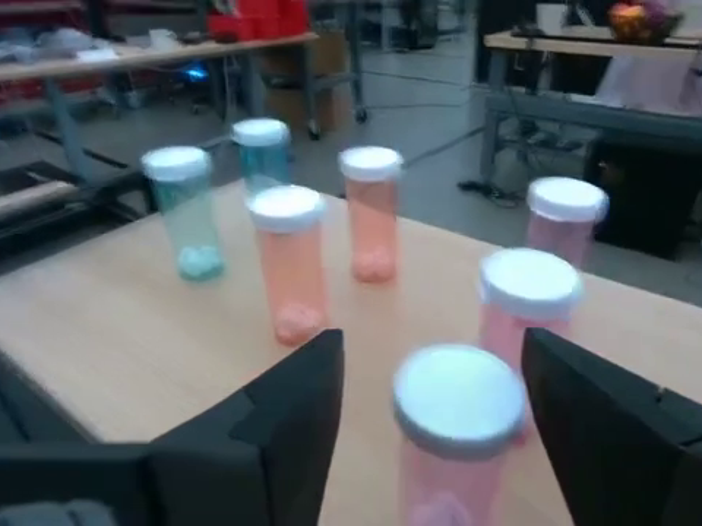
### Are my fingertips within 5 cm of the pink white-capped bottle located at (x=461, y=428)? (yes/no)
Yes

